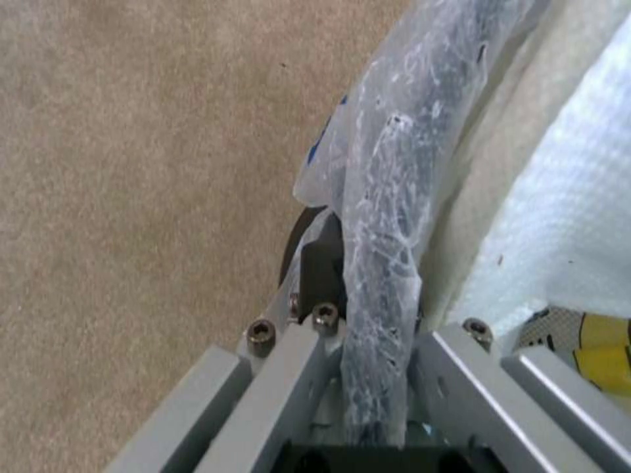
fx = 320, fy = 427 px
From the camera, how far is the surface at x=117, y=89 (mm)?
About 379 millimetres.
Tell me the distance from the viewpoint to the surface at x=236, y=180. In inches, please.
About 14.7 inches.
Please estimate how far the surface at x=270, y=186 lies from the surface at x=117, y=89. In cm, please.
About 20.3 centimetres.
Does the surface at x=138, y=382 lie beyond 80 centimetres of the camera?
Nope.
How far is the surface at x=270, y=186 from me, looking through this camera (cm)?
About 37.8 centimetres.
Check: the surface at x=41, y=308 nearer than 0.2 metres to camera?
Nope.
